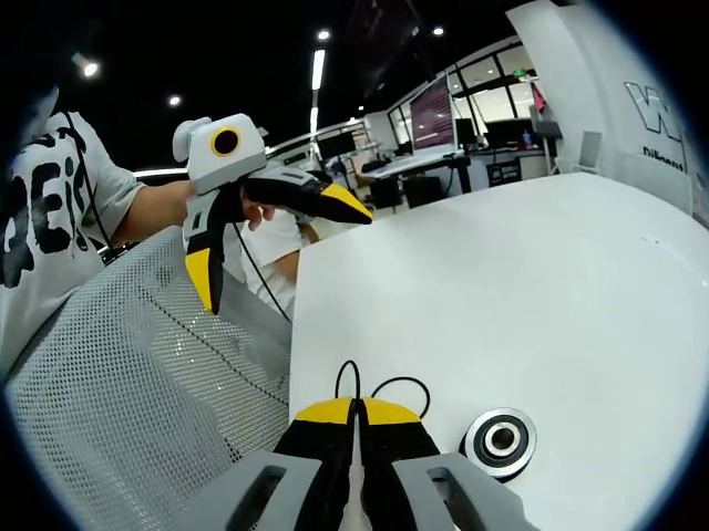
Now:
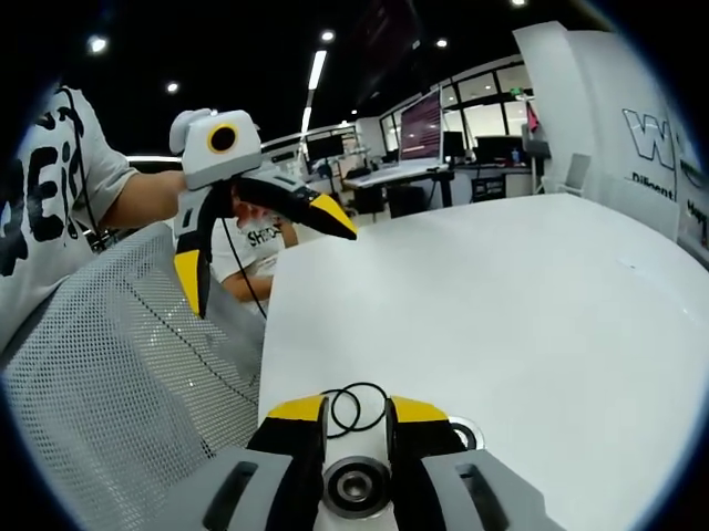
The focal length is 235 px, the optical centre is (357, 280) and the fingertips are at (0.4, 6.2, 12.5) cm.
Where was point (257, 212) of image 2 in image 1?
[268, 212]
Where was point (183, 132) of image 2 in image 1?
[185, 140]
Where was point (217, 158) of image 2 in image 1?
[222, 161]
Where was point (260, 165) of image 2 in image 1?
[267, 164]
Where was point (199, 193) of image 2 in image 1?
[208, 196]
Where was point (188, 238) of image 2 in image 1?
[199, 239]
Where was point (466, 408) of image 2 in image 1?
[509, 397]
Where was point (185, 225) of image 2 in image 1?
[195, 227]
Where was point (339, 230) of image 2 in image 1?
[353, 216]
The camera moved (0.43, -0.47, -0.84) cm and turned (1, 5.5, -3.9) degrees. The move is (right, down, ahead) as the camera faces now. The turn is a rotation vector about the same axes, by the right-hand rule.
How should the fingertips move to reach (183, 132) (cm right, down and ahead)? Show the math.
Same point in image 1: (185, 140)
Lens distortion: too large to triangulate
Depth: about 14.1 cm
Right of the camera: about -16.5 cm
Down from the camera: about -14.1 cm
From the fingertips = (right, down, depth) - fingertips = (-16.5, -14.1, 14.1) - (0.4, 6.2, 12.5) = (-16.9, -20.3, 1.6) cm
Between the fingers? no
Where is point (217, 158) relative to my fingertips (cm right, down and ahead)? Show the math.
Same point in image 1: (222, 161)
Lens distortion: too large to triangulate
Depth: about 16.2 cm
Right of the camera: about -12.6 cm
Down from the camera: about -11.0 cm
From the fingertips = (right, down, depth) - fingertips = (-12.6, -11.0, 16.2) - (0.4, 6.2, 12.5) = (-13.0, -17.2, 3.7) cm
Between the fingers? no
